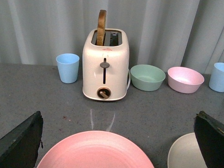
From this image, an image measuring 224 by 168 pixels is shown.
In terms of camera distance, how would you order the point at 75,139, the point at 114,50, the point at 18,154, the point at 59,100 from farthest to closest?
1. the point at 59,100
2. the point at 114,50
3. the point at 75,139
4. the point at 18,154

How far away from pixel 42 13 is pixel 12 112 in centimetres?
36.0

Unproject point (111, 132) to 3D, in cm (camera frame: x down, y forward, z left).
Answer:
(11.0, 42.2, 0.1)

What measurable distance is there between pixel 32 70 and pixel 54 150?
415 mm

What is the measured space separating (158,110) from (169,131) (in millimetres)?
76

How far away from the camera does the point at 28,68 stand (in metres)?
0.702

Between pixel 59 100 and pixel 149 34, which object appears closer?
pixel 59 100

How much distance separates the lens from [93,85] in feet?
1.694

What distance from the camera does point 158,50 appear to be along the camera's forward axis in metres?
0.721

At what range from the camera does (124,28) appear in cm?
68.3

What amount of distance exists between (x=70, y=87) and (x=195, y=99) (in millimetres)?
407

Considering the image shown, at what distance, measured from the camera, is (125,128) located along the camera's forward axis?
47.7 cm

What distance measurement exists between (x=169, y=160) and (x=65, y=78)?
0.402 metres

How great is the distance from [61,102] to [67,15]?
0.974ft

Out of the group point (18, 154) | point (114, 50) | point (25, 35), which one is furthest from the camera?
point (25, 35)

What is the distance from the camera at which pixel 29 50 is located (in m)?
0.694

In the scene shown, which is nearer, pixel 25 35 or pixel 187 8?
pixel 187 8

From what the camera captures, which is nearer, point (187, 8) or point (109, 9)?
point (187, 8)

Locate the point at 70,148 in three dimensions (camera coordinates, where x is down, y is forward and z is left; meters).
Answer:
(0.142, 0.406, 0.091)

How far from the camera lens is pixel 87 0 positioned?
62.4 cm

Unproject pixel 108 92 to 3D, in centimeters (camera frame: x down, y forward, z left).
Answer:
(2.2, 51.9, 1.1)

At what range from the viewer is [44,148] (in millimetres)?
412

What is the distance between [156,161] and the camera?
1.324 feet
